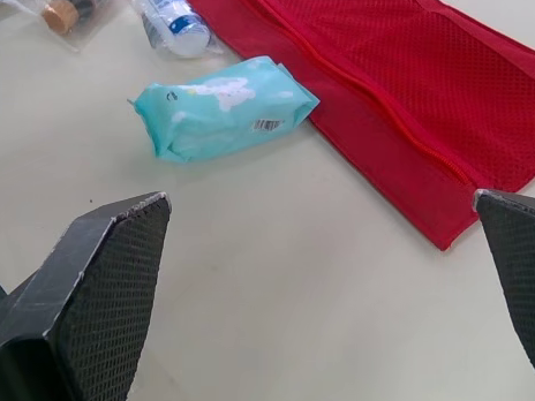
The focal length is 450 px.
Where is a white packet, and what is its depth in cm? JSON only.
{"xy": [178, 32], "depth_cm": 29.0}
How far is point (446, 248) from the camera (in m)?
0.234
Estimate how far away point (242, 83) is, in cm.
25.5
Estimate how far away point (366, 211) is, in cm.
24.6
